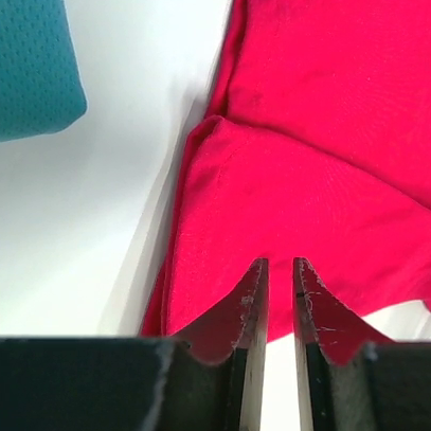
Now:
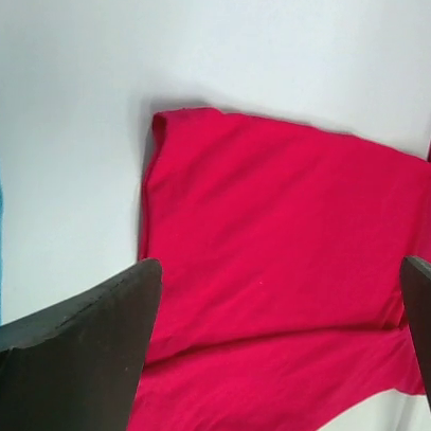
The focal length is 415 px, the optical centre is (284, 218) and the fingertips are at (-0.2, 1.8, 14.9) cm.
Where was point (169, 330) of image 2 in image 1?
[263, 88]
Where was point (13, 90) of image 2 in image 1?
out of view
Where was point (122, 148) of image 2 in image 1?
out of view
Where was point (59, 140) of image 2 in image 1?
out of view
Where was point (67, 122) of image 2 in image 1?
out of view
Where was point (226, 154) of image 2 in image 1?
out of view
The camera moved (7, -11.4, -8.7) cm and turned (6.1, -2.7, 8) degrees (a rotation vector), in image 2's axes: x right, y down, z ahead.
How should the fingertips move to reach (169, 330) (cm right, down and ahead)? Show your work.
Match in image 1: (263, 88)
Lens distortion: small
With the camera's turn undone = (263, 88) rotated by (-6.1, 2.7, -8) degrees = (268, 138)
Shift in y = 138 − 330 = -192 px
Pixels from centre = 138 − 218 = -80 px
Depth = (focal length × move down − pixels from centre × move ahead) / shift = (415 × (-11.4) − (-80) × (-8.7)) / (-192) = (-4731 − 696) / (-192) = -5427 / (-192) = 28.3 cm
Right of the camera = (x − centre x) × depth / focal length = (169 − 284) × 28.3 / 415 = -7.8 cm
Down from the camera = (y − centre y) × depth / focal length = (330 − 218) × 28.3 / 415 = 7.6 cm
From the fingertips = (right, down, depth) − fingertips = (-7.8, 7.6, 28.3) − (-0.2, 1.8, 14.9) = (-7.6, 5.8, 13.4) cm
Between the fingers? no
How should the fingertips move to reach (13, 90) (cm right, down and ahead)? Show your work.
Match in image 1: out of view, so can't triangulate
Depth ≈ 17.7 cm
Right of the camera = (x − centre x) × depth / focal length = (13 − 284) × 17.7 / 415 = -11.6 cm
Down from the camera = (y − centre y) × depth / focal length = (90 − 218) × 17.7 / 415 = -5.5 cm
From the fingertips = (right, down, depth) − fingertips = (-11.6, -5.5, 17.7) − (-0.2, 1.8, 14.9) = (-11.4, -7.3, 2.8) cm
Between the fingers? no
